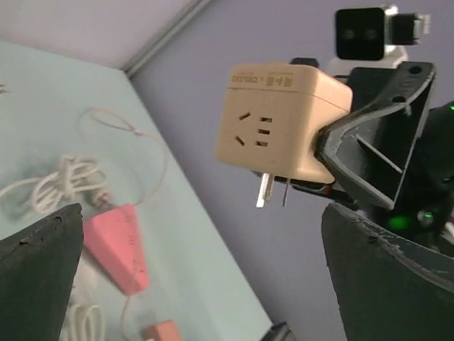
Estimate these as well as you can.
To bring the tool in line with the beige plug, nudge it right.
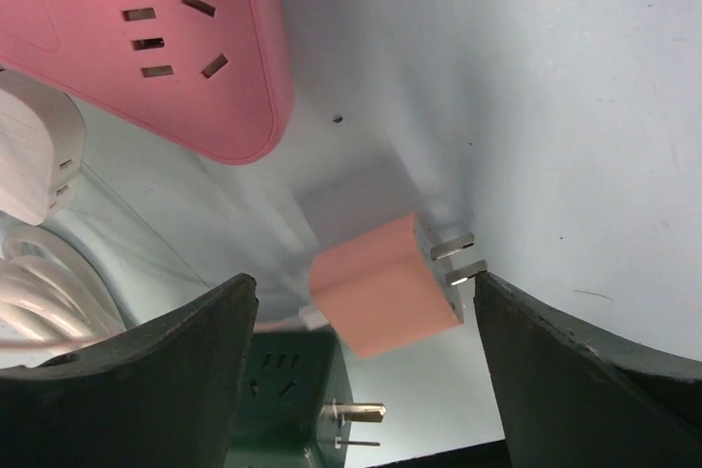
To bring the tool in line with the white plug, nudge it left.
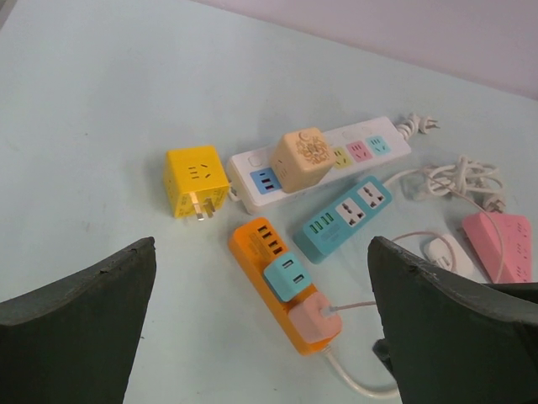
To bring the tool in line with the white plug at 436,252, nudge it right.
